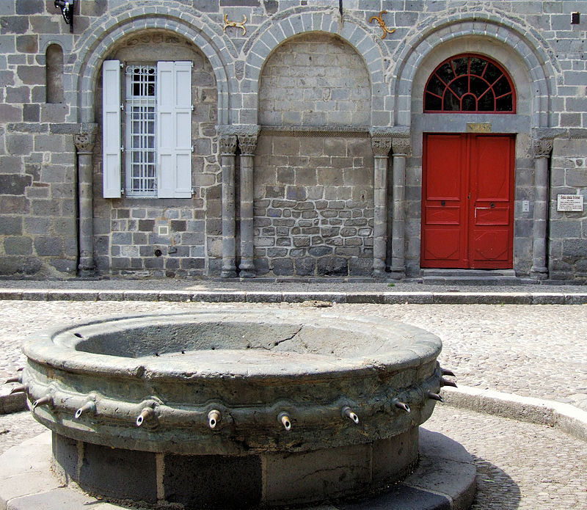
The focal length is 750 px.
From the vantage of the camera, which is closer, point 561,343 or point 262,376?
point 262,376

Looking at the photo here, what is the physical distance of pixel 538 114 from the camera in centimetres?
1348

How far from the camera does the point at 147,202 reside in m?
13.7

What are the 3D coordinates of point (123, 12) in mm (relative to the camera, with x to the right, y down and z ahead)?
(-3048, -4358, 13375)

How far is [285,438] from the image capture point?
3.18 metres

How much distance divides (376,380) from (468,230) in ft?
36.1

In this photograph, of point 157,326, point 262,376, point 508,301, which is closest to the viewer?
point 262,376

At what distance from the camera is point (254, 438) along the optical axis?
3.17 m

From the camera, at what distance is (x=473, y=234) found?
13.9 metres

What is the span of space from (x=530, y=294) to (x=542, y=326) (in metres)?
2.36

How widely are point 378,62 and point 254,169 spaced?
296 centimetres

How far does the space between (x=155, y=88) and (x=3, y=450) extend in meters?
10.1

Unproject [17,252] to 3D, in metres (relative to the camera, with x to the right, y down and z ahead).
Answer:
(-5.04, -0.05, 13.63)

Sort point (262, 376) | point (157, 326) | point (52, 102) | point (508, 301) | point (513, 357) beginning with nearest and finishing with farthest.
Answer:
1. point (262, 376)
2. point (157, 326)
3. point (513, 357)
4. point (508, 301)
5. point (52, 102)

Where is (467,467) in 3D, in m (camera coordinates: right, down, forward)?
(0.91, 1.11, 3.90)

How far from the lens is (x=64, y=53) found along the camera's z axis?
13484 millimetres

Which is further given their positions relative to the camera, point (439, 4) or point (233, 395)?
point (439, 4)

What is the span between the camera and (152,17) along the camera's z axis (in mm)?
13367

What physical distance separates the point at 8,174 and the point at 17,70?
1888 millimetres

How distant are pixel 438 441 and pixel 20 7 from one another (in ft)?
40.0

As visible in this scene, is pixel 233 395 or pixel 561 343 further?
pixel 561 343

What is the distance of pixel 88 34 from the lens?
13.5m

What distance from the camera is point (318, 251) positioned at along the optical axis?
13734 mm
